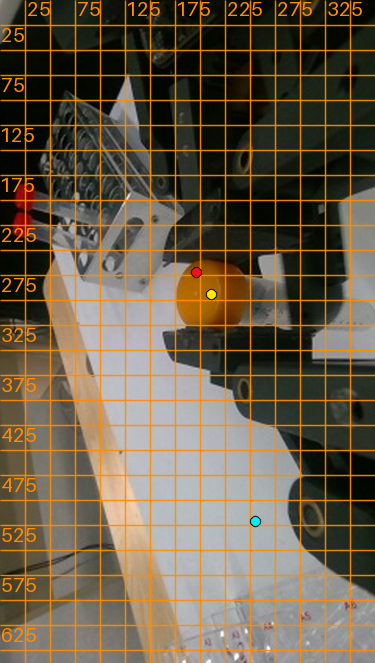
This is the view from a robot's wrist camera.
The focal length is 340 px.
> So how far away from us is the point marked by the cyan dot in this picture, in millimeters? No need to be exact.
254
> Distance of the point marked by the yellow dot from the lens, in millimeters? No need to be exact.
95
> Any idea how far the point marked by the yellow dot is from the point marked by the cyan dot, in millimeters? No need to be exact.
225
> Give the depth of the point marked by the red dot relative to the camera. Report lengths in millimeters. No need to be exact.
99
